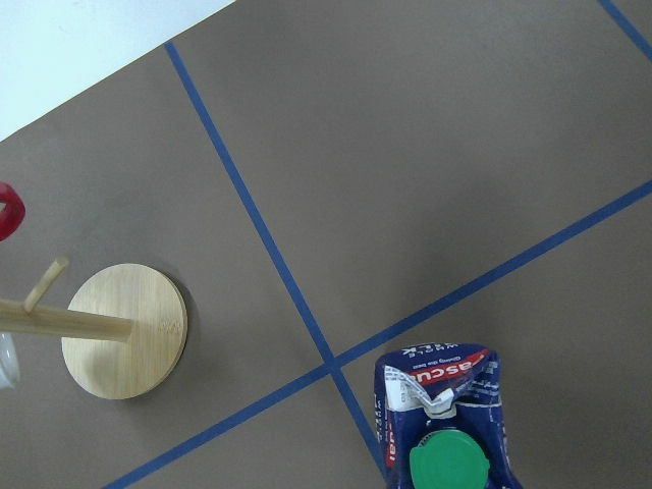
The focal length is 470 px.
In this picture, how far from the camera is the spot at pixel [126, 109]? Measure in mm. 518 mm.
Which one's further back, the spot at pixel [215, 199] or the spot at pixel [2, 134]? The spot at pixel [2, 134].
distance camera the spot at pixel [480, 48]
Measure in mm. 467 mm.
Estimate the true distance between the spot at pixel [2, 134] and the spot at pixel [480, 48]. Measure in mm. 549 mm.
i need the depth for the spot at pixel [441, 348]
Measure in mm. 279 mm.
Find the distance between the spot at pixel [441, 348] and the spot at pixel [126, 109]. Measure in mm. 428 mm.
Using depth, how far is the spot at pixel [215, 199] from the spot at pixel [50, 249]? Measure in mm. 185 mm.
